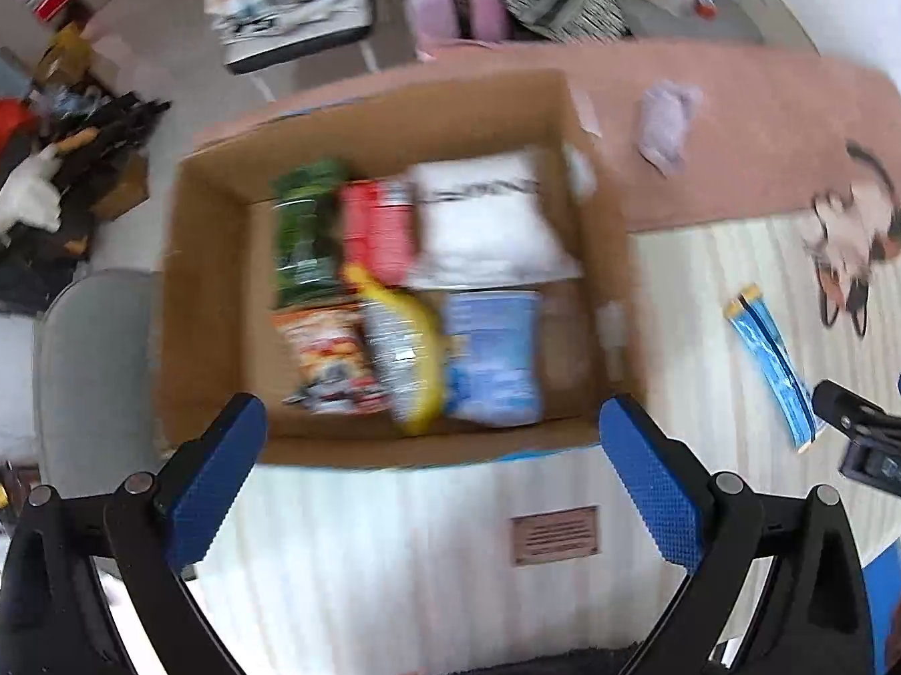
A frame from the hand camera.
Is the blue pack at (491, 356) too wide for gripper fingers that max out at 82 mm? Write 1 for yes and 0 for no. Answer: 0
Taking the white pillow pack at (482, 217) as the starting point, is the blue pack at (491, 356) up or down in the frame? Answer: down
Relative to the grey chair at (93, 356), how far left/right, up/down and forward/back is the open cardboard box at (214, 290), using the camera's directions? Answer: right by 162 mm, then up by 73 mm, then forward by 15 mm
To reach the white pillow pack at (482, 217), does the small lilac plush need to go left or right, judging by the image? Answer: left
Determine whether the open cardboard box at (214, 290) is down or up from the small lilac plush in the image. Answer: down
